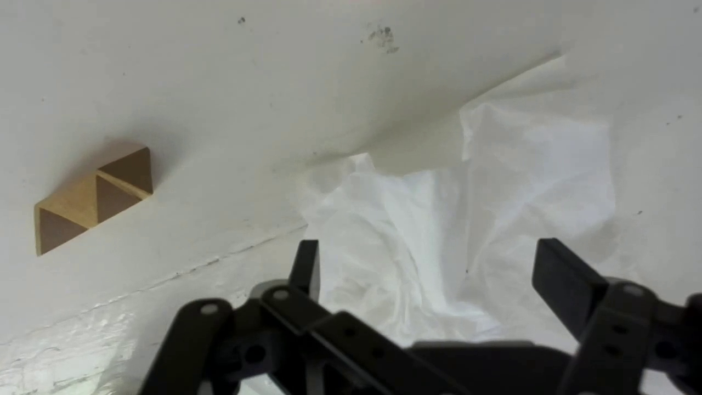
Query: Please determine how far apart point (571,274) and point (389,205) are. Give it in millimeters. Leave out the unit.
Result: 89
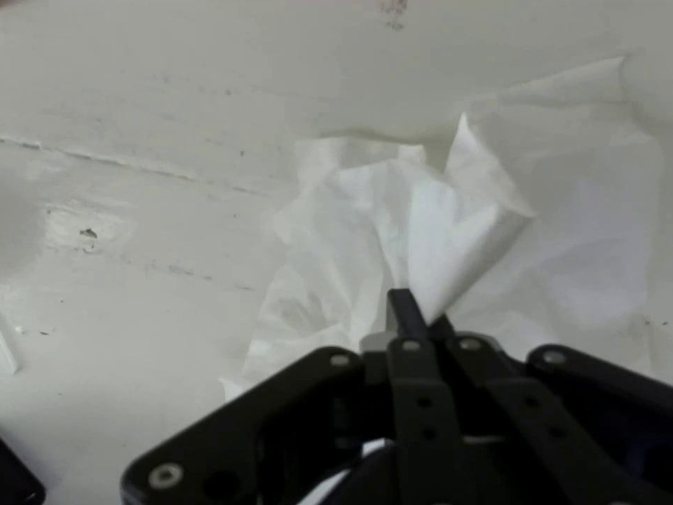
Query: Please determine how far apart the thin towel at (430,232) and point (69,393) are. Give it in millimeters. Leave out the unit.
Result: 177
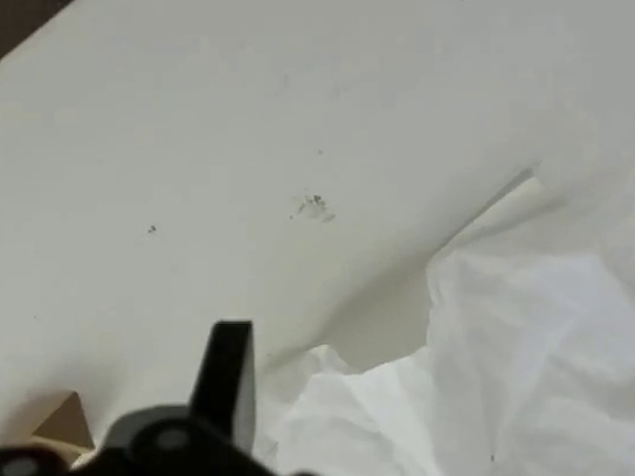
Query: Please determine how far apart the brown block at (61,426) and point (34,99) are. Give it in millimeters. Leave out the unit.
Result: 124
